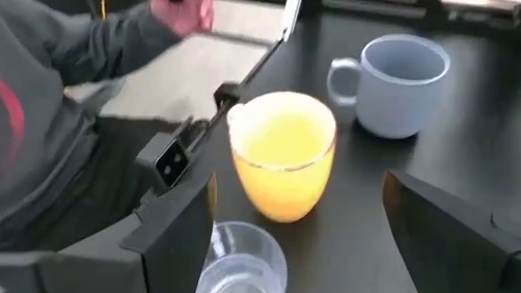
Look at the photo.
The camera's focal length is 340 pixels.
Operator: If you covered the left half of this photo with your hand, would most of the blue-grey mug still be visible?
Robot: Yes
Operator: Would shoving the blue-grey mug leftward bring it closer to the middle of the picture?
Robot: Yes
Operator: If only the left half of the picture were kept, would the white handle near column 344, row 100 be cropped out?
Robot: Yes
